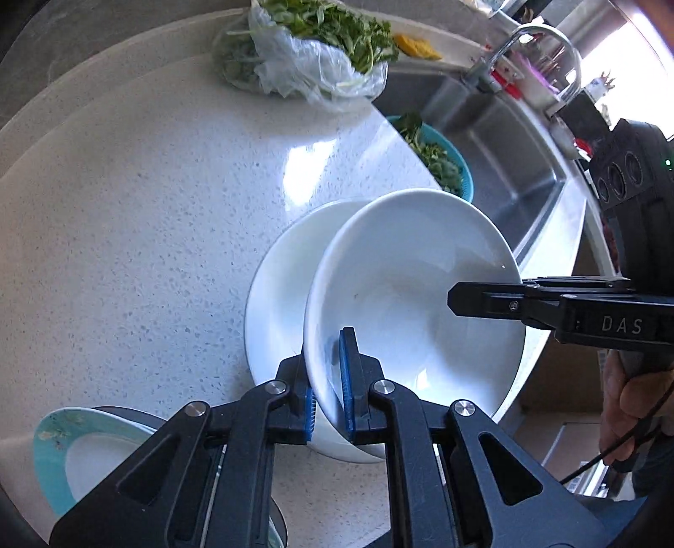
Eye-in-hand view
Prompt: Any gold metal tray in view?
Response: no

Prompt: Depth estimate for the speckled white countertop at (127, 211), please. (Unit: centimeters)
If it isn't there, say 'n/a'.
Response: Close to 20.4 cm.

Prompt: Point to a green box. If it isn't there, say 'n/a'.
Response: n/a

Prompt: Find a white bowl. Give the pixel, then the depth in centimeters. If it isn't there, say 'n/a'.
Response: (415, 295), 15.1 cm

